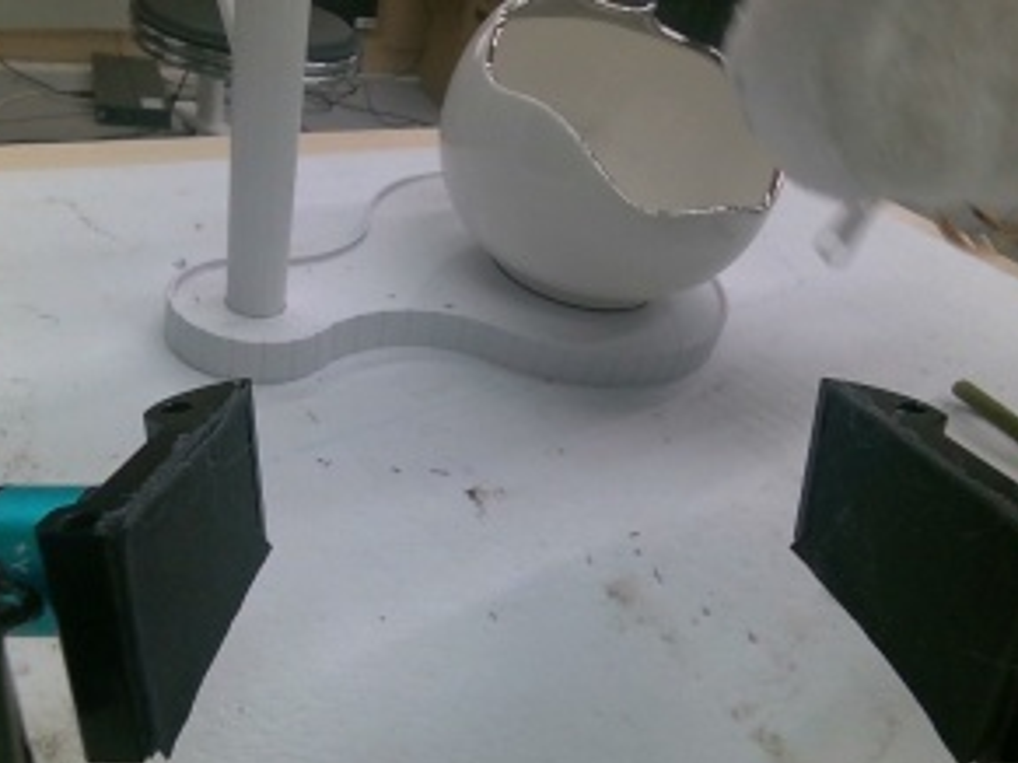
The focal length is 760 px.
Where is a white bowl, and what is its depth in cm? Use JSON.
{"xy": [582, 204], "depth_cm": 25.8}
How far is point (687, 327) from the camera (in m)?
0.33
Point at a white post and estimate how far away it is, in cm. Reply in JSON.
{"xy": [260, 50], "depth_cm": 20.9}
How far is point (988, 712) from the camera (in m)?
0.07
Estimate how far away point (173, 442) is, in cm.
8.5
